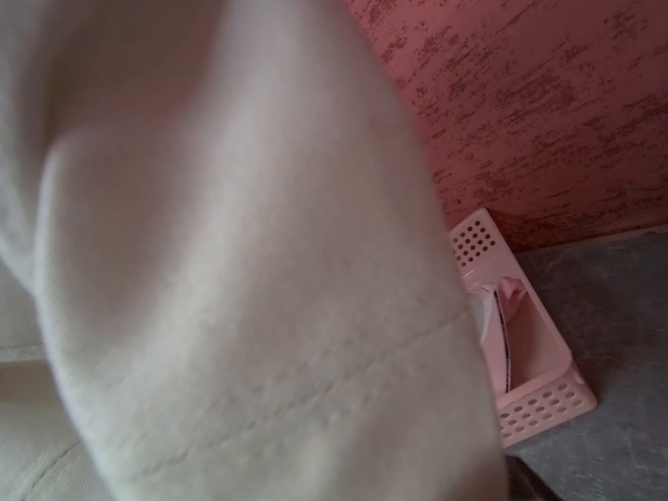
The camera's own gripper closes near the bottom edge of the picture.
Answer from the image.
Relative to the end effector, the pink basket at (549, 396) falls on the right.
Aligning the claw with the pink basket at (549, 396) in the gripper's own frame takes 16.7 cm to the right and 13.4 cm down.
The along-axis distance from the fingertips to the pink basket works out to 17.3 cm.
